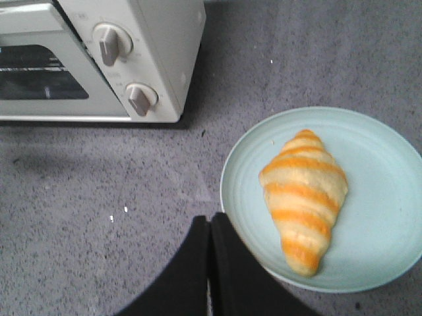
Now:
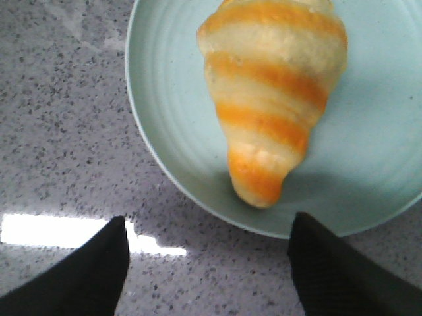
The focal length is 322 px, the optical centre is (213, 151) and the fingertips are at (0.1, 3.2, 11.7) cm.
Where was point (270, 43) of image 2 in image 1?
[297, 176]
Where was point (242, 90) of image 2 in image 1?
[285, 200]
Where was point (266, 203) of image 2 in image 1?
[308, 269]
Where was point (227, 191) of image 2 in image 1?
[283, 266]
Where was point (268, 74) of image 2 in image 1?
[297, 191]
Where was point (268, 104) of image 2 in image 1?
[300, 207]
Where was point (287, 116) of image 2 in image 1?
[312, 214]
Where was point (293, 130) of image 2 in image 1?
[317, 221]
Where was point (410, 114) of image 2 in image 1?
[402, 219]
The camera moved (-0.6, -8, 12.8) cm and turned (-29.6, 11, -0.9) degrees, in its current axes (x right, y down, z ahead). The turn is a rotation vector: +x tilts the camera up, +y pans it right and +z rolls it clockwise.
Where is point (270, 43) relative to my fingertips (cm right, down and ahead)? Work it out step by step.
Match in image 1: (297, 176)
Lens distortion: small
Corrected for the turn = (297, 176) rotated by (29.6, -11, 0.9) degrees = (238, 2)
Parallax in y = 2 - 43 = -41 px
Pixels from centre = 2 - 151 = -149 px
Depth = (focal length * move down - pixels from centre * move ahead) / parallax = (322 * (-8) - (-149) * 12.8) / (-41) = (-2576 - (-1907.2)) / (-41) = -668.8 / (-41) = 16.3 cm
Right of the camera = (x - centre x) * depth / focal length = (270 - 213) * 16.3 / 322 = 2.9 cm
Down from the camera = (y - centre y) * depth / focal length = (43 - 151) * 16.3 / 322 = -5.5 cm
Offset = (right, down, depth) - fingertips = (2.9, -5.5, 16.3) - (0.1, 3.2, 11.7) = (2.8, -8.7, 4.6) cm
Between the fingers? no
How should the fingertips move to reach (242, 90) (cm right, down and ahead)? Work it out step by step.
Match in image 1: (285, 200)
Lens distortion: small
Corrected for the turn = (285, 200) rotated by (29.6, -11, 0.9) degrees = (223, 29)
Parallax in y = 29 - 90 = -61 px
Pixels from centre = 29 - 151 = -122 px
Depth = (focal length * move down - pixels from centre * move ahead) / parallax = (322 * (-8) - (-122) * 12.8) / (-61) = (-2576 - (-1561.6)) / (-61) = -1014.4 / (-61) = 16.6 cm
Right of the camera = (x - centre x) * depth / focal length = (242 - 213) * 16.6 / 322 = 1.5 cm
Down from the camera = (y - centre y) * depth / focal length = (90 - 151) * 16.6 / 322 = -3.1 cm
Offset = (right, down, depth) - fingertips = (1.5, -3.1, 16.6) - (0.1, 3.2, 11.7) = (1.4, -6.3, 4.9) cm
Between the fingers? no
